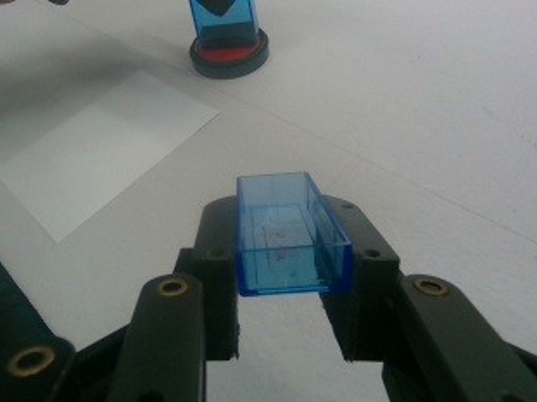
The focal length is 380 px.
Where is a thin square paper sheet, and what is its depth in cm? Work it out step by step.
Pixel: (73, 169)
Edge pixels: (26, 206), (173, 88)
Span in the image = sqrt((173 - 26)^2 + (206 - 88)^2) = 189 px
Real span: about 14.6 cm
Depth = focal length * real span / span in the image = 380 * 14.6 / 189 = 29.4 cm
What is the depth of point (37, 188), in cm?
26.8
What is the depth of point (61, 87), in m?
0.342
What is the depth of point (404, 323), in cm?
6.7
